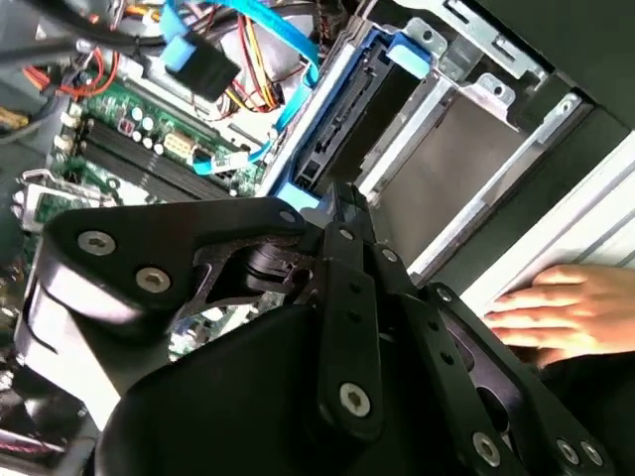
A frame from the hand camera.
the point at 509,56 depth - 13.8 cm
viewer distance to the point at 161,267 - 7.4 cm
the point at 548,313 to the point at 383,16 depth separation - 21.5 cm
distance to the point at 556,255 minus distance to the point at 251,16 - 19.9 cm
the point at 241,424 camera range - 6.0 cm
